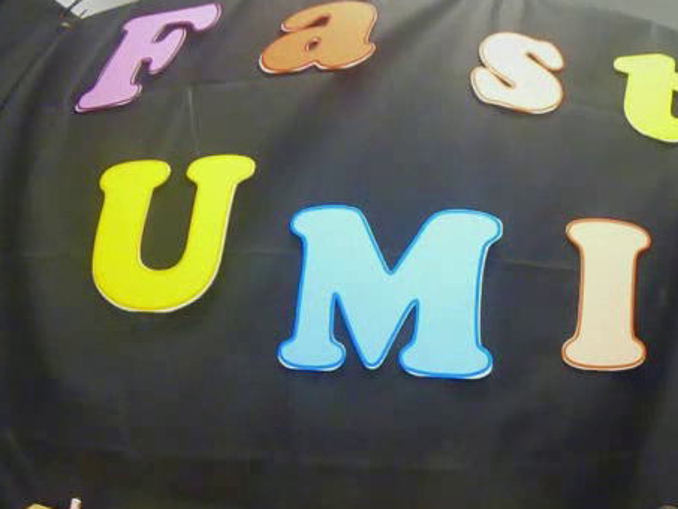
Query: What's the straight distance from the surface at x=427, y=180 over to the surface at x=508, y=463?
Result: 24.2 inches
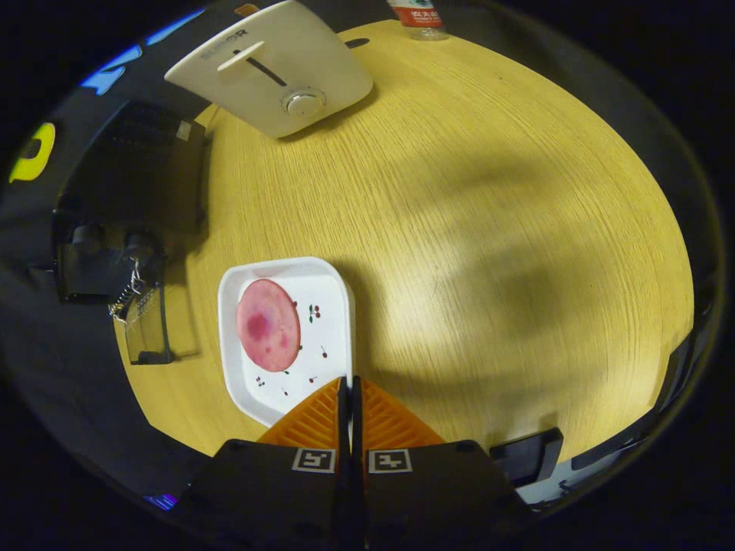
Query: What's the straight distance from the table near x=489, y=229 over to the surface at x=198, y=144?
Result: 16.2 inches
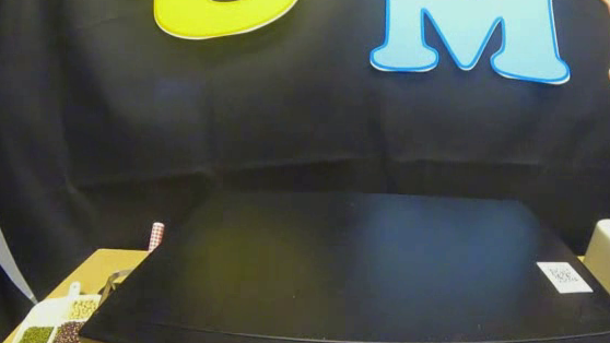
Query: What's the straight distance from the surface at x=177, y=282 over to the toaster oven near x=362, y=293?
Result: 4.4 inches
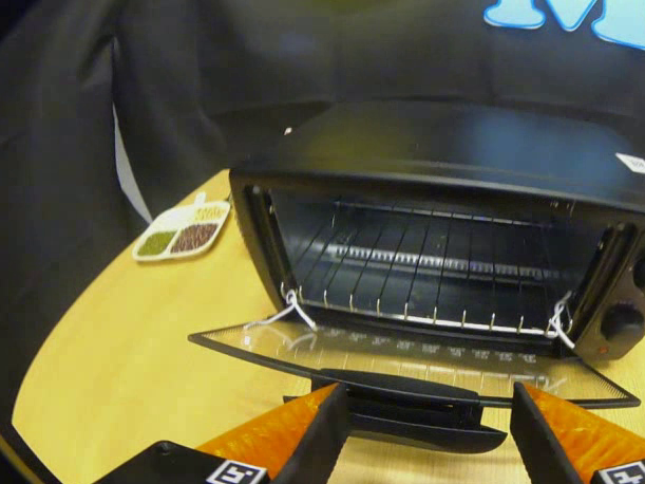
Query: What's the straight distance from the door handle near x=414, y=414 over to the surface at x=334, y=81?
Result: 25.6 inches
